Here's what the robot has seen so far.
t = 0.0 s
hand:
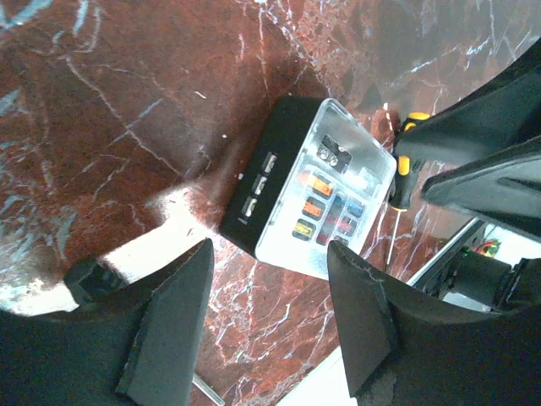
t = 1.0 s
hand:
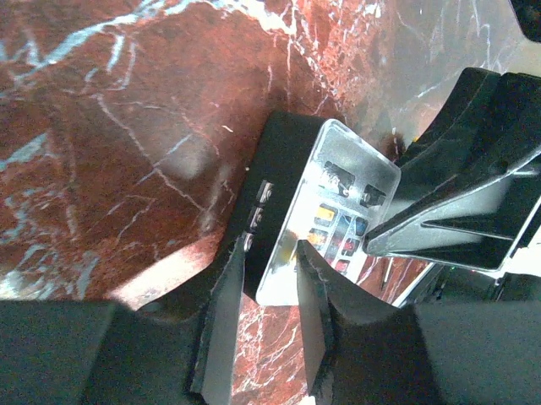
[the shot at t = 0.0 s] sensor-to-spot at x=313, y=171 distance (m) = 0.166
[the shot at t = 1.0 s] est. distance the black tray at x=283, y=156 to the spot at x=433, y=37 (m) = 0.195
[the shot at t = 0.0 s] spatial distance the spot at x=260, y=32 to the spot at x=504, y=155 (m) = 0.130
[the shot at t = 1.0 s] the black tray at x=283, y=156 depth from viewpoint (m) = 0.146
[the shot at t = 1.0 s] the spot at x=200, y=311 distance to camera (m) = 0.071
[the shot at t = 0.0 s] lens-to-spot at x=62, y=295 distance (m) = 0.138
